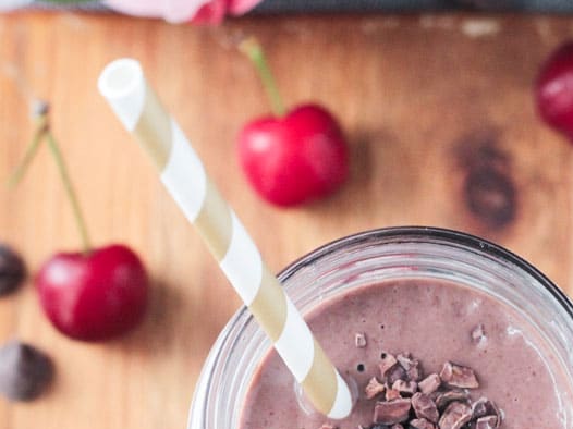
> Is pixel column 277, row 314 further away from the camera than pixel column 124, row 394? (Y/N)
N
> Is pixel column 8, row 240 further back in the scene than the paper straw at column 222, row 234? (Y/N)
Y
> Tell me the distance from the viewpoint to pixel column 483, row 369. Give it in inches.
15.6 inches
